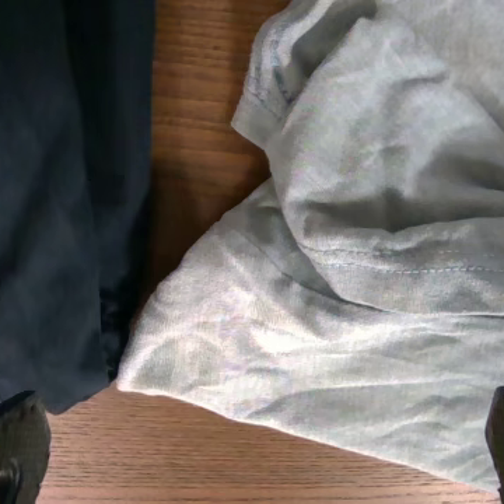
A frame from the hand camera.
(1) Compute the displacement from the fingertips to the cloth at (468, 251) in the end-effector frame.
[A] left by 0.069 metres; up by 0.004 metres; forward by 0.070 metres [B] right by 0.069 metres; up by 0.004 metres; forward by 0.070 metres
Solution: B
